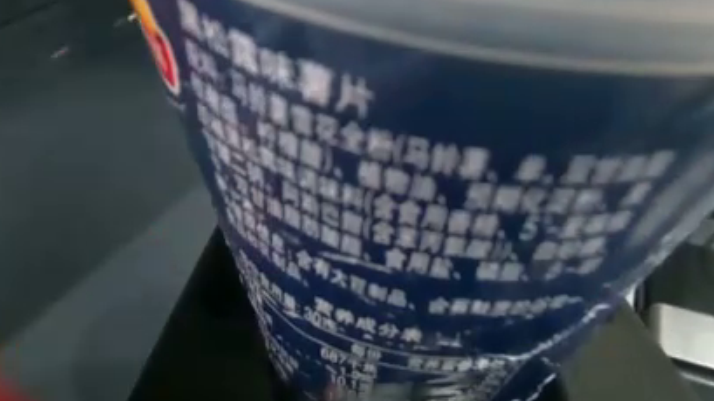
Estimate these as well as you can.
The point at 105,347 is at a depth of 24 centimetres.
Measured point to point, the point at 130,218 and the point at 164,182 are 3 centimetres apart.
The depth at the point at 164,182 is 31 centimetres.
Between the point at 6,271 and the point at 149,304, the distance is 7 centimetres.
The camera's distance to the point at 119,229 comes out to 29 centimetres.
